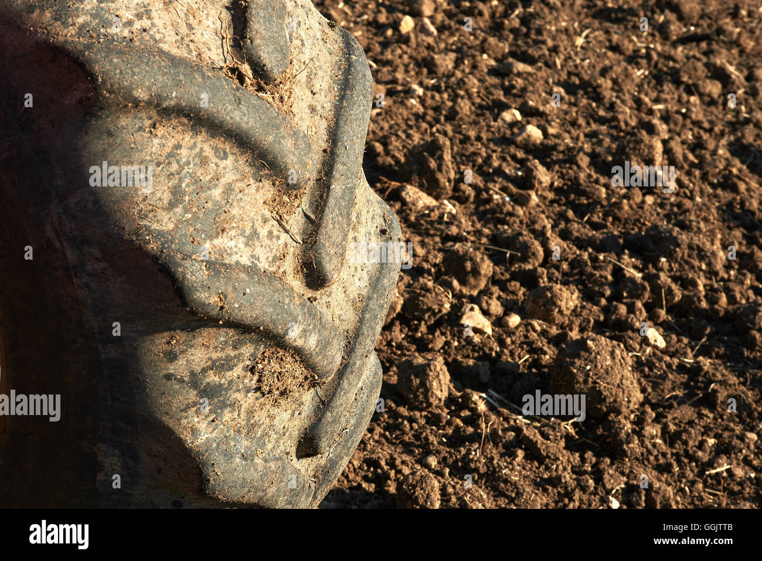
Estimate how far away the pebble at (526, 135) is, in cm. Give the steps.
Edges: (514, 136), (543, 136)
Actual span ≈ 13.4 cm
Span in pixels = 543 - 514 = 29 px
Focal length ≈ 710 px
Distance from the camera = focal length · actual span / span in pixels = 710 · 13.4 / 29 = 328.1 cm
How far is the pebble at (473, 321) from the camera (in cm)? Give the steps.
Edges: (460, 319), (491, 331)
Actual span ≈ 12.1 cm
Span in pixels = √((491 - 460)² + (331 - 319)²) = 33 px
Distance from the camera = focal length · actual span / span in pixels = 710 · 12.1 / 33 = 260.3 cm
